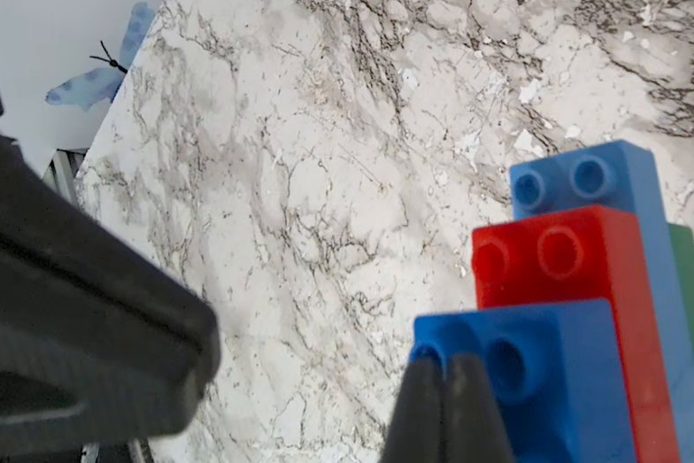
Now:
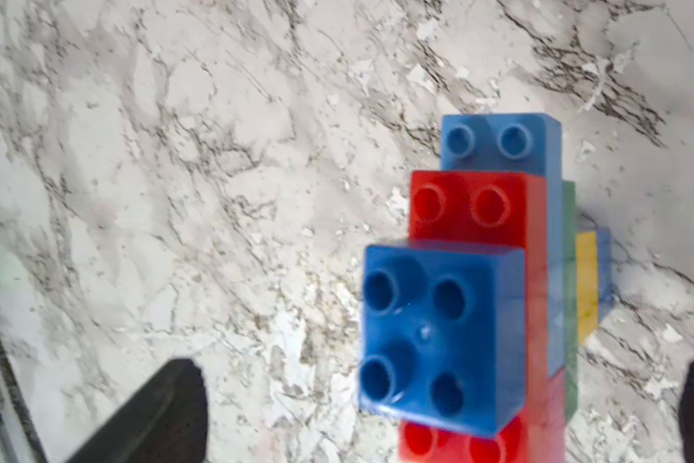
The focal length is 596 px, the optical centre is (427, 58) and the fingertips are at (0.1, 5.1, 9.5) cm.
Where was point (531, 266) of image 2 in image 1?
[625, 324]
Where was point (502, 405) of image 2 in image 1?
out of view
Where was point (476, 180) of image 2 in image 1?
[541, 224]
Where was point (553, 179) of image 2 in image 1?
[650, 219]
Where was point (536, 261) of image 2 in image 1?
[635, 319]
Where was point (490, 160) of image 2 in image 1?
[565, 204]
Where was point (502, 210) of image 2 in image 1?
[574, 255]
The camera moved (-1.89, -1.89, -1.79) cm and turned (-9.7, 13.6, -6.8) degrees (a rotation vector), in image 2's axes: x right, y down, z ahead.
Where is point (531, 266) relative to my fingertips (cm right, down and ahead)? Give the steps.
Match in image 1: (625, 324)
Lens distortion: small
With the camera's turn undone = (625, 324) rotated by (9.7, -13.6, 6.8) degrees = (446, 213)
Disparity in x = 446 − 531 = -85 px
Pixels from centre = 446 − 427 = 19 px
Depth = (focal length × move right − pixels from centre × move ahead) / disparity = (596 × (-1.89) − 19 × (-1.79)) / (-85) = (-1126.44 − (-34.01)) / (-85) = -1092.43 / (-85) = 12.9 cm
Right of the camera ≈ 2.3 cm
Down from the camera ≈ 4.2 cm
Offset = (right, down, depth) − fingertips = (2.3, 4.2, 12.9) − (0.1, 5.1, 9.5) = (2.2, -0.9, 3.4) cm
Is that point where the fingertips would close? no
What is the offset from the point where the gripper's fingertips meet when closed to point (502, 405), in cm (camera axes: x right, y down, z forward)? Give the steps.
Match in image 1: out of view, so can't triangulate
Depth by eye ≈ 11.6 cm
Right of the camera ≈ 1.5 cm
Down from the camera ≈ 6.3 cm
Offset = (right, down, depth) − fingertips = (1.5, 6.3, 11.6) − (0.1, 5.1, 9.5) = (1.4, 1.2, 2.1) cm
Is that point where the fingertips would close? no
